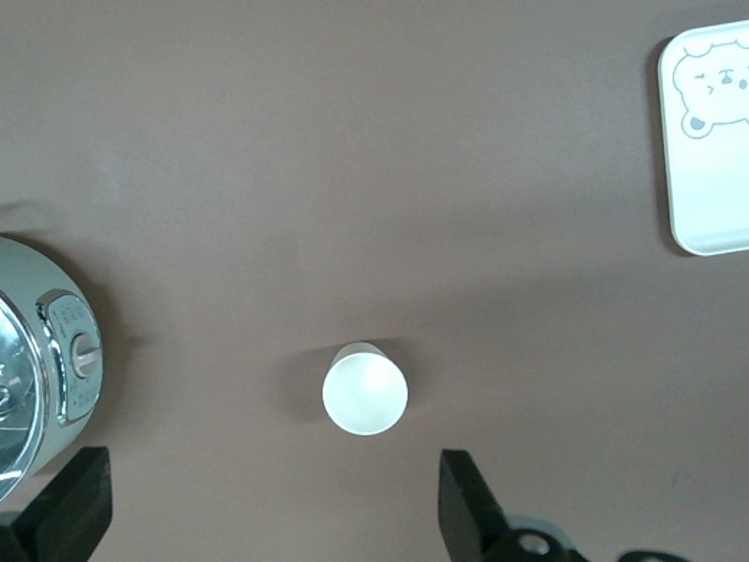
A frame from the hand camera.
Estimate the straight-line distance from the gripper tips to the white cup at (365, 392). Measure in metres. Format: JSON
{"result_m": 0.348}

